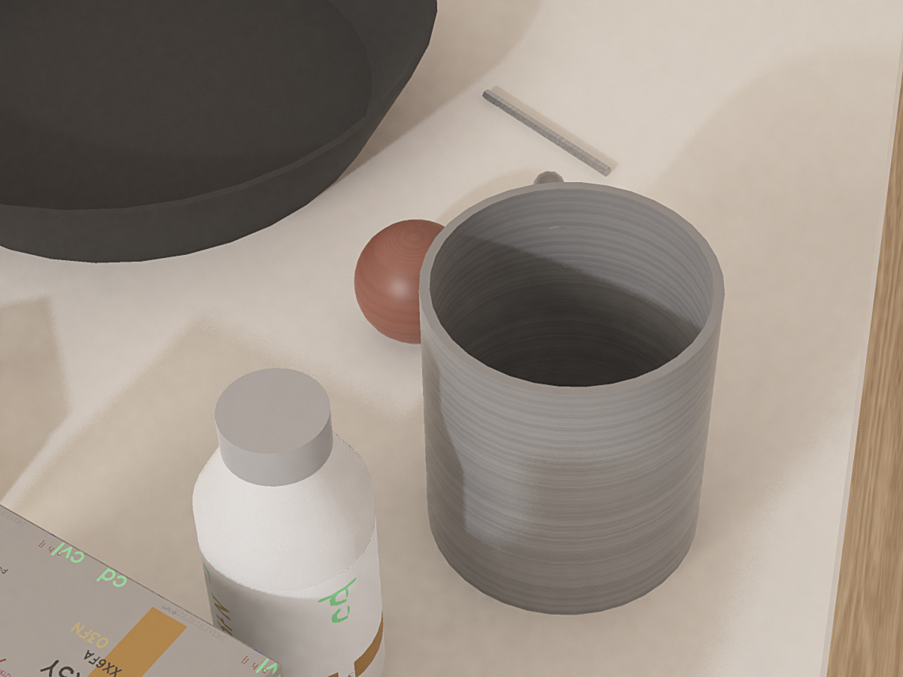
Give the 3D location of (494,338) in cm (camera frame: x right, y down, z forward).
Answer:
(1.4, 0.0, 61.2)

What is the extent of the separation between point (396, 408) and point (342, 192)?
11.2 cm

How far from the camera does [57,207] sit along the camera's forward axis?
28.18 inches

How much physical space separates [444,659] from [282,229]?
0.20m

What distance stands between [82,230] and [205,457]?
0.10 meters

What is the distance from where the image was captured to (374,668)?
22.20 inches

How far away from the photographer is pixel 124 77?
77.0 cm

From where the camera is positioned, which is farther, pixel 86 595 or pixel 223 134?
pixel 223 134

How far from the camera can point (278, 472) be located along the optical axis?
494 millimetres

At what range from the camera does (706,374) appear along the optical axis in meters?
0.54

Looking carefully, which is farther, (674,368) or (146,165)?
(146,165)

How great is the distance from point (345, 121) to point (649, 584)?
24.7 centimetres

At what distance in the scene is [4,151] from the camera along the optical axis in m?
0.74

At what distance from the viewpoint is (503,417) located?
0.53 metres

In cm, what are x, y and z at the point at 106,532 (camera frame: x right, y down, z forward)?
(-11.0, 6.2, 61.3)

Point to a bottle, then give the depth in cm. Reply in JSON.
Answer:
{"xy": [290, 530], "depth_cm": 50.3}

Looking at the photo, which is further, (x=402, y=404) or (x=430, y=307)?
(x=402, y=404)

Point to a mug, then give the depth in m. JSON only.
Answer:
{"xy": [567, 456], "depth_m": 0.535}

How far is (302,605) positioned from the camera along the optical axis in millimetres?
519
